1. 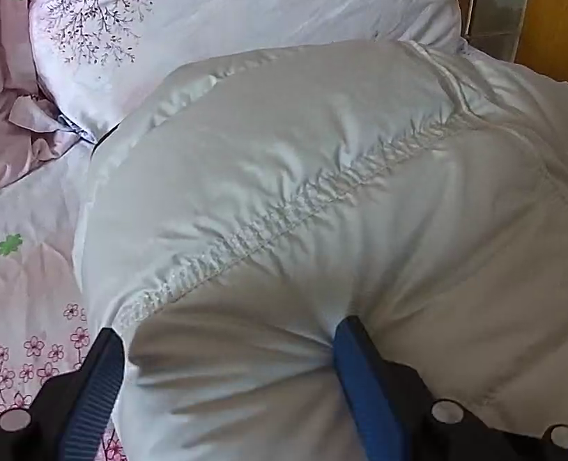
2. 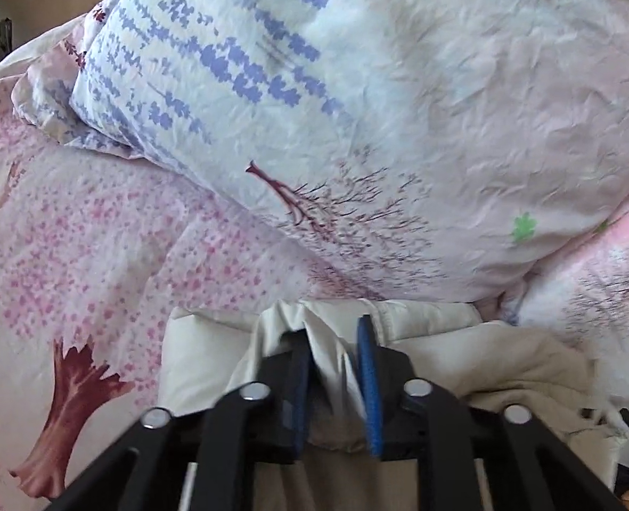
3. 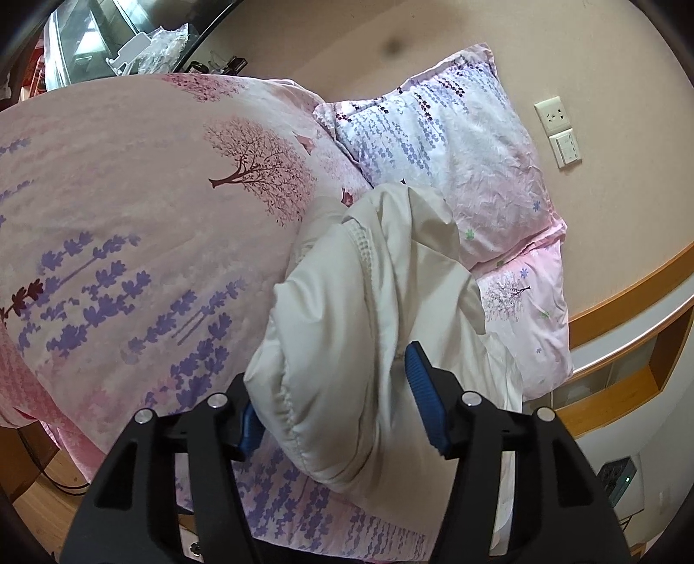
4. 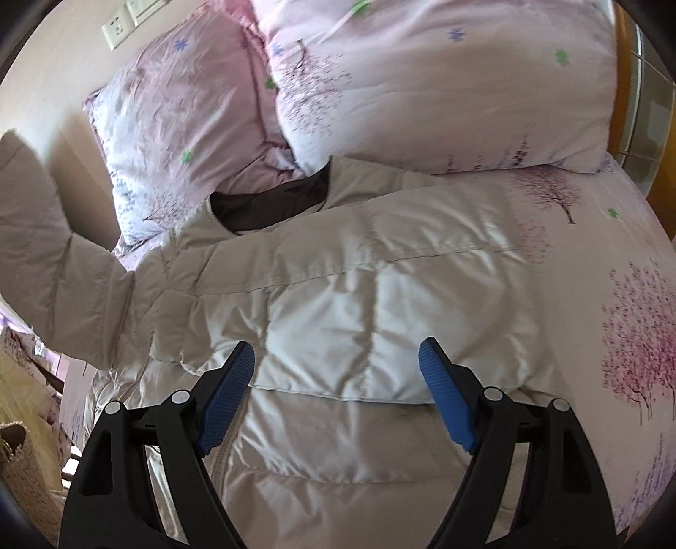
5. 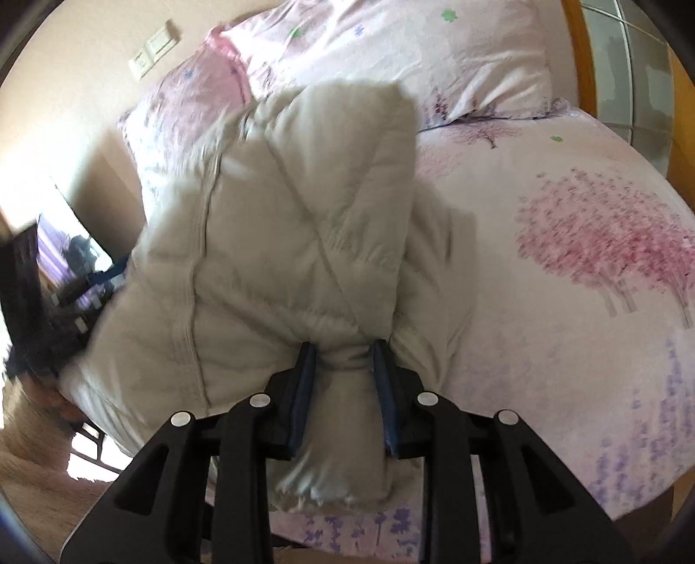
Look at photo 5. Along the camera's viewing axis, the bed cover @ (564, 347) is 11.8 centimetres out.
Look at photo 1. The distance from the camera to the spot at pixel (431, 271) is 12.8 centimetres.
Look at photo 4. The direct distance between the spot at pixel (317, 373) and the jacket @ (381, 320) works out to 5.5 centimetres.
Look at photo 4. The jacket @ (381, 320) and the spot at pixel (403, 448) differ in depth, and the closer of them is the spot at pixel (403, 448).
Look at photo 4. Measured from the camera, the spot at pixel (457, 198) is 20.6 centimetres away.
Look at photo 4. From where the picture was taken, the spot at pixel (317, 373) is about 16.4 centimetres away.
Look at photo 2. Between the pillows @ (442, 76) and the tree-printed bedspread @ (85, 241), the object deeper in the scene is the tree-printed bedspread.
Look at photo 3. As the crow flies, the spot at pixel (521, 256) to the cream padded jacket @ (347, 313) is 64.3 centimetres.
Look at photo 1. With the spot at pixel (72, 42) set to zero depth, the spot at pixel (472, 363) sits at -20.3 centimetres.
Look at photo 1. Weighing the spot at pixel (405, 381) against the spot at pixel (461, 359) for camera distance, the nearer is the spot at pixel (405, 381).
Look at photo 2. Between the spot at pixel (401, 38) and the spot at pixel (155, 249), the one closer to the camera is the spot at pixel (401, 38).
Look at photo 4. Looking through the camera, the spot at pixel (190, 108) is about 29.2 centimetres away.
